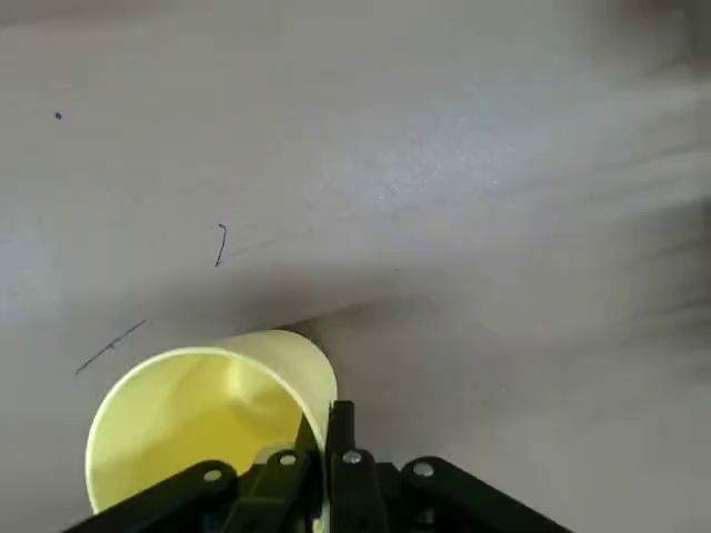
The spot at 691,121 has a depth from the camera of 19.5 centimetres.
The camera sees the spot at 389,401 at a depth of 20.9 centimetres.
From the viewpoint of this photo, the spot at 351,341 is 20.7 centimetres away.
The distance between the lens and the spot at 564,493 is 21.0 centimetres.
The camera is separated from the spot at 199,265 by 20.6 centimetres.
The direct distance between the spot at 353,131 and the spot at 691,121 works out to 15.4 centimetres.
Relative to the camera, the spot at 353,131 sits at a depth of 19.9 centimetres.
